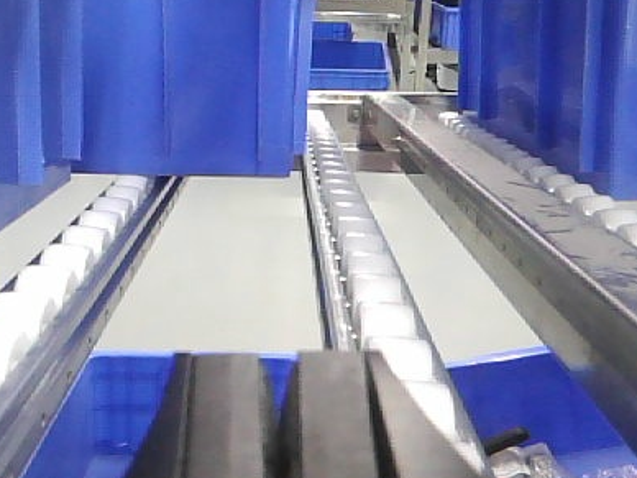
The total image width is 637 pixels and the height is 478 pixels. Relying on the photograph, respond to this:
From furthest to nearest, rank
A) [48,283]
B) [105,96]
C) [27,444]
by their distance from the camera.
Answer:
[105,96], [48,283], [27,444]

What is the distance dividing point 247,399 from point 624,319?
0.24m

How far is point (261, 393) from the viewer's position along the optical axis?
101mm

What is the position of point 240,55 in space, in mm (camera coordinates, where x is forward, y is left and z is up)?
(544, 53, 125)

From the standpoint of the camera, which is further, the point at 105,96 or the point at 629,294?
the point at 105,96

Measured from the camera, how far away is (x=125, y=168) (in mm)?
557

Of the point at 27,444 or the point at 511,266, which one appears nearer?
the point at 27,444

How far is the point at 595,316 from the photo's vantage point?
1.089ft

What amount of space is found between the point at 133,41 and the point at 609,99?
1.067 ft

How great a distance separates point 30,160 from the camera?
1.206 ft

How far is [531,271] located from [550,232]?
2.2 cm

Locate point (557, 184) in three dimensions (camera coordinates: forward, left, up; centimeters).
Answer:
(59.2, -16.9, 3.9)

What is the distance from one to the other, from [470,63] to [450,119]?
77 millimetres

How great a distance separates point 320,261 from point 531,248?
0.363 feet

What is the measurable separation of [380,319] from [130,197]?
0.738 feet

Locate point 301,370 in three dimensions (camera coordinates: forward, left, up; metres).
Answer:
(0.104, 0.002, -0.016)

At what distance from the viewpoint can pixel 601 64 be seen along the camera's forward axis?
0.57 meters

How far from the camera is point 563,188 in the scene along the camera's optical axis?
0.58 metres

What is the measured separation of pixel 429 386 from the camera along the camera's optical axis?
0.977 ft

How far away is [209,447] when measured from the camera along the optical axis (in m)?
0.09

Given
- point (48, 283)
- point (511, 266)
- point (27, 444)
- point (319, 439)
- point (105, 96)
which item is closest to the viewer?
point (319, 439)

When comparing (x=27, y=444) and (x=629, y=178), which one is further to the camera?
(x=629, y=178)

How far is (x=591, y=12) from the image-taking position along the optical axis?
57.3cm
